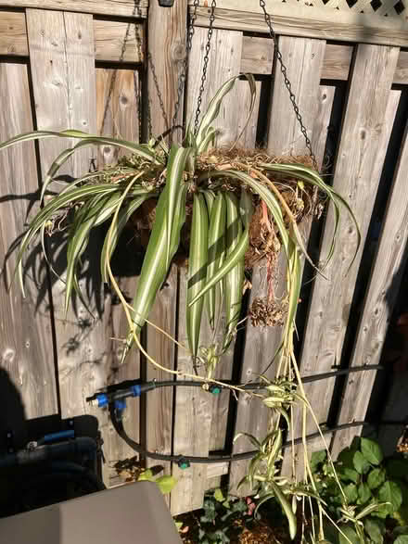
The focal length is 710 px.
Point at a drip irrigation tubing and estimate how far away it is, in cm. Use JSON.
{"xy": [184, 460], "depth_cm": 212.6}
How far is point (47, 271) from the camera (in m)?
1.769
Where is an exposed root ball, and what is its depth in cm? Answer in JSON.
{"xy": [267, 313], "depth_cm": 154.7}
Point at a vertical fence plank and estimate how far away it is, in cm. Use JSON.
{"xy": [201, 398], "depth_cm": 210.0}
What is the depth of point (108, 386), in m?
2.021
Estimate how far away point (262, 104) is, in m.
1.834
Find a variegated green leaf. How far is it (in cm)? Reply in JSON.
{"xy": [156, 259], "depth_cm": 129.6}
